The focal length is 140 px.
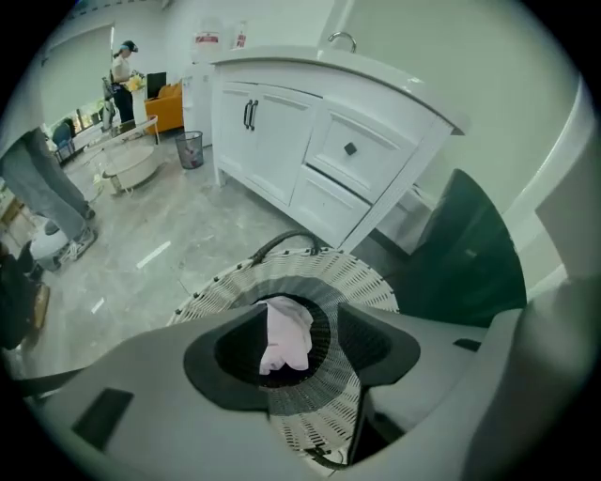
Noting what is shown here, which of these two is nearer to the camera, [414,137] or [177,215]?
[414,137]

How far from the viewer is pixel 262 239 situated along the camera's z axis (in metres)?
0.74

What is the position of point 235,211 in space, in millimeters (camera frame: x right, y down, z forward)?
(-393, -151, 793)

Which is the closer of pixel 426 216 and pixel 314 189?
pixel 314 189

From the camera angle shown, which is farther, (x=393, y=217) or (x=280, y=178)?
(x=393, y=217)

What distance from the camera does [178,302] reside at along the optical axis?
45.5 cm

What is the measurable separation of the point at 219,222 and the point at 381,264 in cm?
103.2

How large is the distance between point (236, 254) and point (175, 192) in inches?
26.95

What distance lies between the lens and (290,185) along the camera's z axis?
0.57 meters

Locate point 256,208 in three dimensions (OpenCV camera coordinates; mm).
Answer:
(-277, -182, 852)

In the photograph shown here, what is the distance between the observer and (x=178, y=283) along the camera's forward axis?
0.49 meters

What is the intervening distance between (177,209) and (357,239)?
100.1 cm

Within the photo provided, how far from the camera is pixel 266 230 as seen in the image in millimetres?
774

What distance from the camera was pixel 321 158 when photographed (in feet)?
1.40

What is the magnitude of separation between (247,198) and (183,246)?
0.48 meters

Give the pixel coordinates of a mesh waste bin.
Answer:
(189, 147)

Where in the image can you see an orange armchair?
[167, 104]

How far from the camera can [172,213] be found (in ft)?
2.19

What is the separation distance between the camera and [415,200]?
65.8cm
